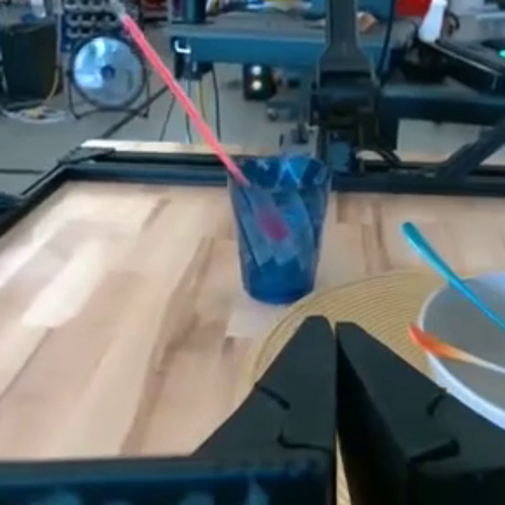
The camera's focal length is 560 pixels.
Looking at the cup at (x=285, y=195), how wide is it? [inches] Digits only. 2.9
Estimate the distance from the camera to the cup at (x=285, y=195). [inches] Digits only. 17.4
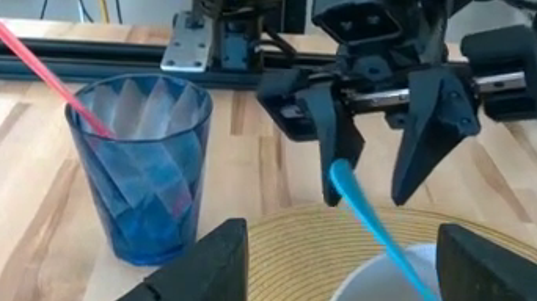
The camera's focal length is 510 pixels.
Estimate the distance from the camera to the teal-handled utensil at (x=341, y=173). [inches] Digits only. 12.2
